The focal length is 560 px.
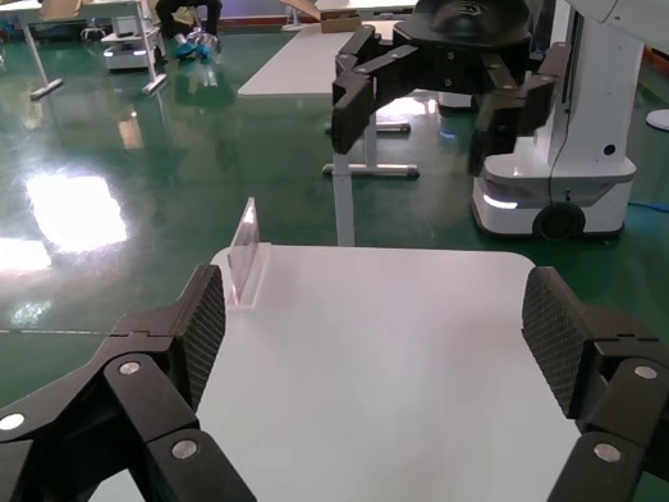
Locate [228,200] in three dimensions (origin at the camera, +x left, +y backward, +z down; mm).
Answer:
(499, -2643, -238)

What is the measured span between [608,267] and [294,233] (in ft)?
4.031

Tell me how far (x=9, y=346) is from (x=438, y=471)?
1688 mm

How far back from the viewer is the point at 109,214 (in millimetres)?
2524

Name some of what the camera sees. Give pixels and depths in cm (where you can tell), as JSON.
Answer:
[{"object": "table", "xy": [376, 386], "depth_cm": 66.8}, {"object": "clear plastic stand", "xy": [242, 251]}]

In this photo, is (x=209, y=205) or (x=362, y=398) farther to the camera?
(x=209, y=205)

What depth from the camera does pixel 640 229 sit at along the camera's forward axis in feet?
6.857

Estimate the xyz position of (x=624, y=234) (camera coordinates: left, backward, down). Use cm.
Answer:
(-109.0, -206.3, -6.0)

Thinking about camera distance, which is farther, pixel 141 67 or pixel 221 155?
pixel 141 67

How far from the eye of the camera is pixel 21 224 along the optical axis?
2447 mm

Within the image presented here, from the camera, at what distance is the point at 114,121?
138.06 inches

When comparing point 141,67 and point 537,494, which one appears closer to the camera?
point 537,494

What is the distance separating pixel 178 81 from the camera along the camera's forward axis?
4.187 metres

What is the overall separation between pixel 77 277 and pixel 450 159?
1848 mm

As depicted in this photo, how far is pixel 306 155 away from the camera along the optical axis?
3.096 metres

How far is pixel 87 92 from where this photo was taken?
13.058ft

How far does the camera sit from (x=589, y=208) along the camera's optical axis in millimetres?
2016

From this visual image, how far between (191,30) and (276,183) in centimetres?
260.2
